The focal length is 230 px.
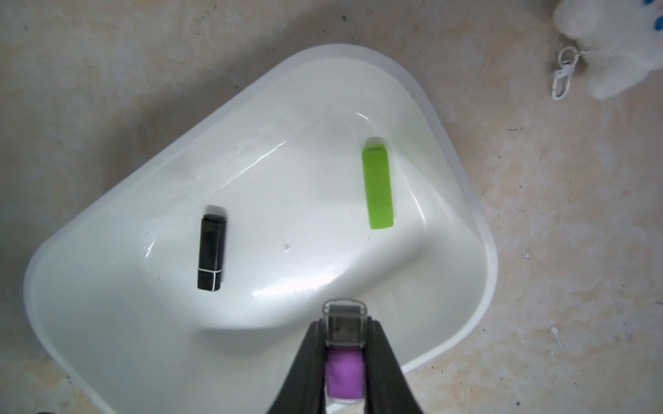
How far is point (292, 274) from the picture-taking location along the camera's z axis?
192 millimetres

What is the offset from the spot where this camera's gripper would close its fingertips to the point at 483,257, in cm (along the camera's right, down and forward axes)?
(7.7, -2.4, 2.8)

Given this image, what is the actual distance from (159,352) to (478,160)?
0.875 feet

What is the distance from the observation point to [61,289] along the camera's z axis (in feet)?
0.427

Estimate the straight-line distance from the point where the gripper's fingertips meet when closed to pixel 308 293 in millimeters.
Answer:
105

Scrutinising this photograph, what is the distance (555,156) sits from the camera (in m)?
0.177

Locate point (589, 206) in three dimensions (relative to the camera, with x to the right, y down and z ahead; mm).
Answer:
(202, 2, 185)

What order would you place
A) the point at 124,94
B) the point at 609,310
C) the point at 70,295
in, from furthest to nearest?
the point at 609,310, the point at 124,94, the point at 70,295

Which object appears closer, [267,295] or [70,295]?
[70,295]

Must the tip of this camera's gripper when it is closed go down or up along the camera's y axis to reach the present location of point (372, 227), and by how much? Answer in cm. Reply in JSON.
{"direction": "up", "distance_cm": 3.4}

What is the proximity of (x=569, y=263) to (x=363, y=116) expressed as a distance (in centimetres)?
20.6

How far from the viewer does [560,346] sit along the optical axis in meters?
0.211

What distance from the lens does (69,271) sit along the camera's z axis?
0.133 metres

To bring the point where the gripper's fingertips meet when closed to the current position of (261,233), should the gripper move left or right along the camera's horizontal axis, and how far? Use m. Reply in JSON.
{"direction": "left", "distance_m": 0.060}

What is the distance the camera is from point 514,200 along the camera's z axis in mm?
184

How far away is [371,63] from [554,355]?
0.285 metres

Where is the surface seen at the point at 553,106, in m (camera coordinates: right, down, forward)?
(0.159, -0.066, 0.170)

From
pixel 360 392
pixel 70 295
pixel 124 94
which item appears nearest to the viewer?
pixel 360 392

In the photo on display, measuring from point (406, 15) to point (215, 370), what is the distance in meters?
0.289

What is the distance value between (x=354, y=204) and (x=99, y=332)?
6.95 inches

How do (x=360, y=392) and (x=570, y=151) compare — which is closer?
(x=360, y=392)

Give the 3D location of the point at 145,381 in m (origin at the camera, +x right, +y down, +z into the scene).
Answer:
(-0.122, 0.106, 0.149)

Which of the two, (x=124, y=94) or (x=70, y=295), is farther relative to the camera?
(x=124, y=94)

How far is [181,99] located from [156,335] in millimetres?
160

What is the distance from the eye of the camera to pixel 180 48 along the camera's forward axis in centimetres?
16.2

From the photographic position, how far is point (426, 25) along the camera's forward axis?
0.160m

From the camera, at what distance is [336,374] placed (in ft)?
0.219
